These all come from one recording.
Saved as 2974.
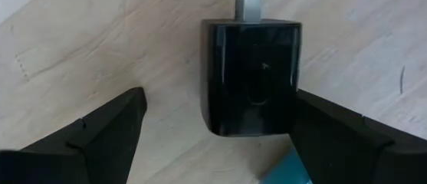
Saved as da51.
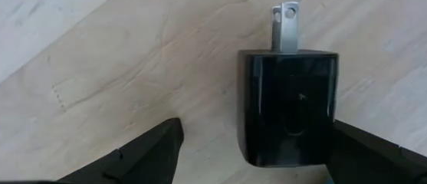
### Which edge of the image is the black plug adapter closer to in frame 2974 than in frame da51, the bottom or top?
Top.

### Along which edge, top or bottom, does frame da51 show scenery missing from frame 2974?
Top.

